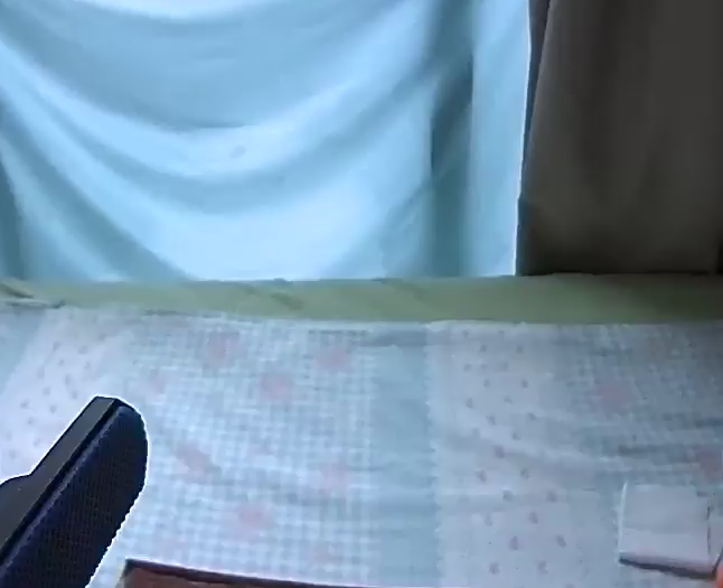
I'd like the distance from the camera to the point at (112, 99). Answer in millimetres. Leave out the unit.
1157
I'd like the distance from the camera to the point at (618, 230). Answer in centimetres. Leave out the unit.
100.7
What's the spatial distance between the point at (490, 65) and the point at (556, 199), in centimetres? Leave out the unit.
26.6
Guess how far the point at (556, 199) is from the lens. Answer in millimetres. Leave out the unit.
1012
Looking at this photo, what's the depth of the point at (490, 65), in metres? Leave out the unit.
1.094
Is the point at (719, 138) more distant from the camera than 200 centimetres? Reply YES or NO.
NO
